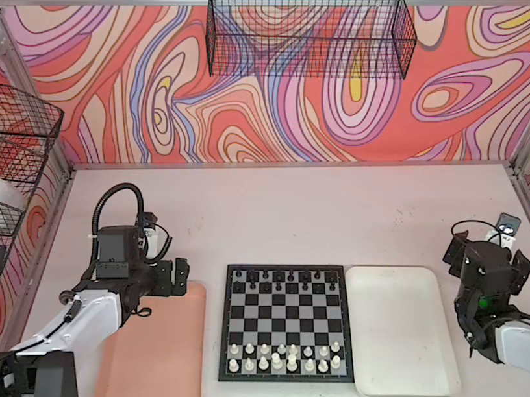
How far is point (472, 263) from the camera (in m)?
0.708
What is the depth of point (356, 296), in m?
0.997
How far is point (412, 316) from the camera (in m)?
0.985
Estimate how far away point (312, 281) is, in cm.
99.1
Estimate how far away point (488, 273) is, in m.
0.684
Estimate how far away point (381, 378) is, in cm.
87.7
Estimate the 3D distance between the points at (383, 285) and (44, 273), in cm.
73.0
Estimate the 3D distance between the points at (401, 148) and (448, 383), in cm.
61.1
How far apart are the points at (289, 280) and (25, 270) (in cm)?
60.0
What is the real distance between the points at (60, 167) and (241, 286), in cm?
61.0
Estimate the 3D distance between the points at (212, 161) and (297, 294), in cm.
46.6
